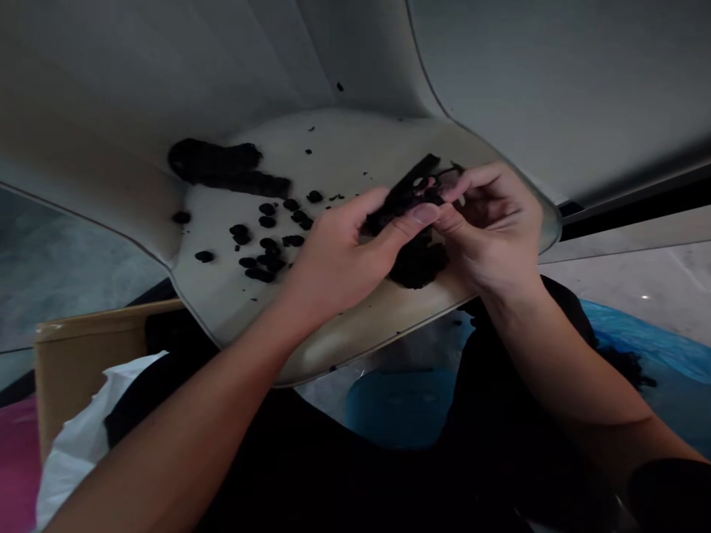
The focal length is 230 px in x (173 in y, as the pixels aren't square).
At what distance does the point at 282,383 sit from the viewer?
0.875 ft

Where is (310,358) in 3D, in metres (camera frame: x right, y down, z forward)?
(-0.051, 0.139, 0.267)

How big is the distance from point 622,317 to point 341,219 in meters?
0.667

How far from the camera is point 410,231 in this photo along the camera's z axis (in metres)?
0.150

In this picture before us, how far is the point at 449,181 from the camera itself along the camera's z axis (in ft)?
0.450

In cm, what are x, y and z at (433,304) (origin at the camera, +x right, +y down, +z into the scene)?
(9.0, 5.8, 26.4)

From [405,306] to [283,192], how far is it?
0.789 feet

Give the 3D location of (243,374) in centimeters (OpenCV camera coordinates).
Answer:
(-6.8, 8.7, 14.4)

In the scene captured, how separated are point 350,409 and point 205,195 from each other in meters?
0.747

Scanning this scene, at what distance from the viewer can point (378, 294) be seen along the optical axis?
261mm

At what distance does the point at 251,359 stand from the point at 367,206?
145 millimetres

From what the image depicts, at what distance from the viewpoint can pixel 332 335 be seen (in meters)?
0.266

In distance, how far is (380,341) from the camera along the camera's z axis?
26.8cm

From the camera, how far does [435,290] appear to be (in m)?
0.259

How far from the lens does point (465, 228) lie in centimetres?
15.8

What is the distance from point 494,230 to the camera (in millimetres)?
161
